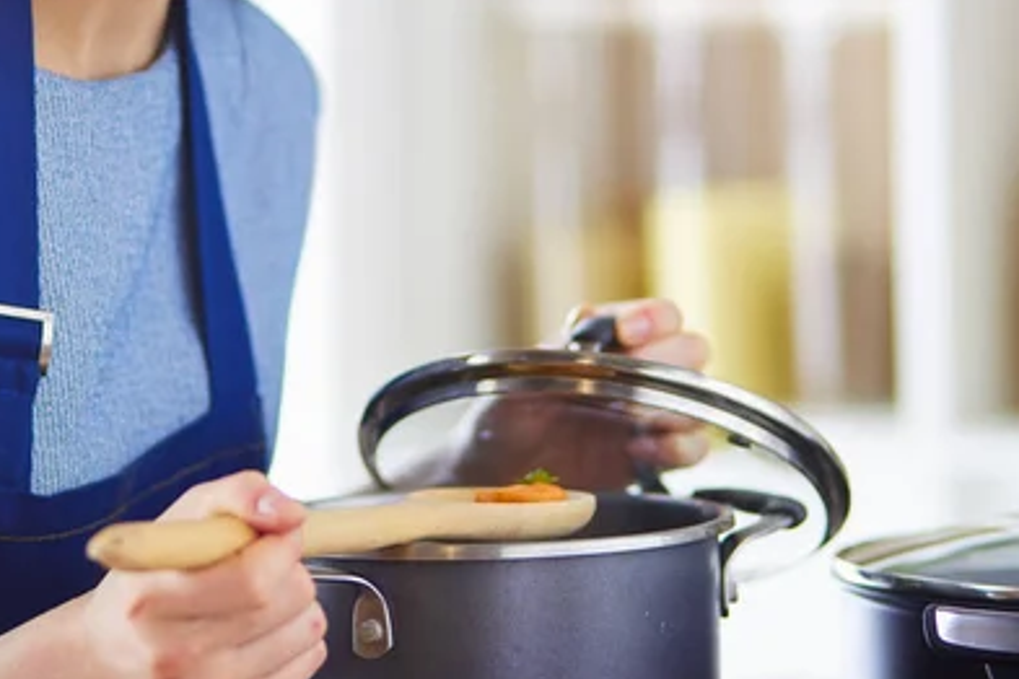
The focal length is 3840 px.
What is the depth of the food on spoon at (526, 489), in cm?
143.5
